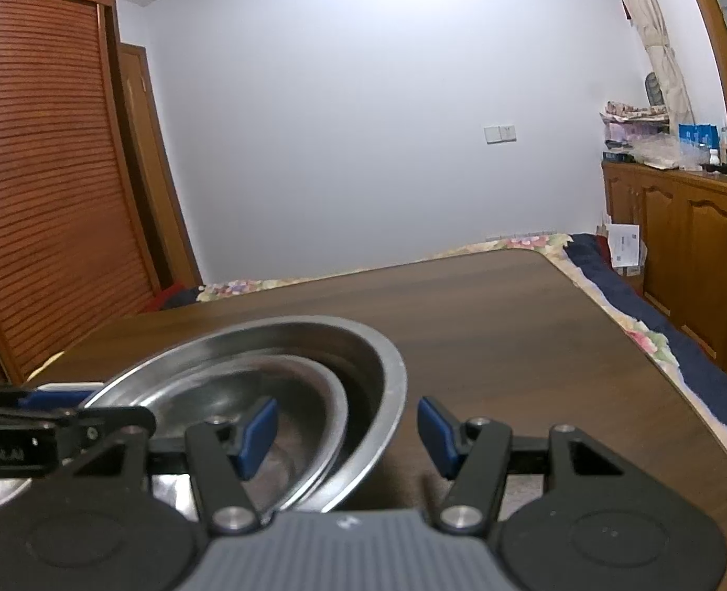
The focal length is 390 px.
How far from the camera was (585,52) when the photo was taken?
1567 millimetres

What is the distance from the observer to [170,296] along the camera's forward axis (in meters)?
1.294

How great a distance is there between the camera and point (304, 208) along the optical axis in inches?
84.38

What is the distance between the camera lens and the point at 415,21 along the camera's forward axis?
5.514 feet

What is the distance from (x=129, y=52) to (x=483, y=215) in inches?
93.01

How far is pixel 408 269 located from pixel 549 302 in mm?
193

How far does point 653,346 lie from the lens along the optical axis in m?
0.598

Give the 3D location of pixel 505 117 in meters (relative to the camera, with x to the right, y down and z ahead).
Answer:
(0.754, -0.947, 1.809)

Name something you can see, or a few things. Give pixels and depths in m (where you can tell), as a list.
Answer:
- slatted wooden wardrobe [33, 189]: 0.764 m
- small bowl [337, 409]
- large bowl [378, 383]

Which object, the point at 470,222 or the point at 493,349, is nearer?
the point at 493,349

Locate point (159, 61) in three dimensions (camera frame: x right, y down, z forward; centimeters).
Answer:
(-129.0, -153.1, 190.1)

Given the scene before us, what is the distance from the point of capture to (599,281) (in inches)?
36.26

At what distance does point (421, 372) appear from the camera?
24.2cm

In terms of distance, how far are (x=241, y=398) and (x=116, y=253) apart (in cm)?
121.1

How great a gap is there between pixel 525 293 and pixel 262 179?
204.3 cm

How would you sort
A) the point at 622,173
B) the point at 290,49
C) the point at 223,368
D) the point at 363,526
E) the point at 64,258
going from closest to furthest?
1. the point at 363,526
2. the point at 223,368
3. the point at 64,258
4. the point at 622,173
5. the point at 290,49

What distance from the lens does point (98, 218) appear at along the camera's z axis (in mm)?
1036

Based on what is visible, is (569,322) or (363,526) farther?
(569,322)
